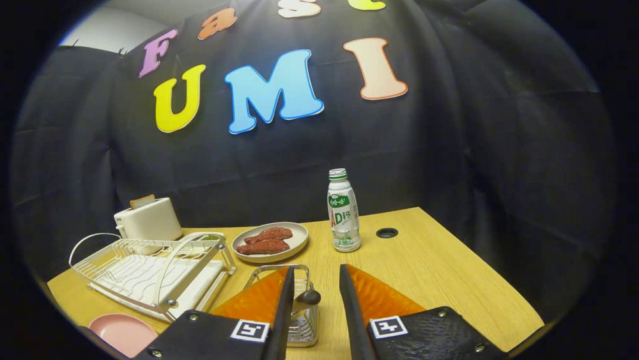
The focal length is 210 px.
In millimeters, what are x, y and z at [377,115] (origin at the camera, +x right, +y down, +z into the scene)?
(185, -234, 616)

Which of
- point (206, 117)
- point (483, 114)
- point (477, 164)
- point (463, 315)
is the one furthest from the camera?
point (206, 117)

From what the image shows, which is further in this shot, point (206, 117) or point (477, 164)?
point (206, 117)

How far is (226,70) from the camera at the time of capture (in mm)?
645

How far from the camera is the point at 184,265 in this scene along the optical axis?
1.237ft

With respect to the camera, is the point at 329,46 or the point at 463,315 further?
the point at 329,46

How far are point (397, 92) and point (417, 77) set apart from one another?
117mm

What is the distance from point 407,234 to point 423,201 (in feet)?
0.80

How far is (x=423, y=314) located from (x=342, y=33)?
34.20 inches

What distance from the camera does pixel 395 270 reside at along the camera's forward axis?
318 mm

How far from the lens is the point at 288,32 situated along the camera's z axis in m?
0.61

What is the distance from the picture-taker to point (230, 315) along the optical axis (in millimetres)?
70

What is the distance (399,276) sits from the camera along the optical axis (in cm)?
29.6

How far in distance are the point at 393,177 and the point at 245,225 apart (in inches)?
21.42

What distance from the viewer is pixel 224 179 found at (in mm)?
692

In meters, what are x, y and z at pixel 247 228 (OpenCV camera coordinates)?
(-0.244, 0.188, 0.665)

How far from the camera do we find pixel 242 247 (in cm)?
45.7

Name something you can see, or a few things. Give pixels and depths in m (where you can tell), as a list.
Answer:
- toaster (147, 219): 0.464 m
- pink plate (122, 333)
- wire basket (303, 331)
- white dish rack (154, 270): 0.339 m
- drink bottle (343, 211): 0.400 m
- wooden table (445, 273): 0.265 m
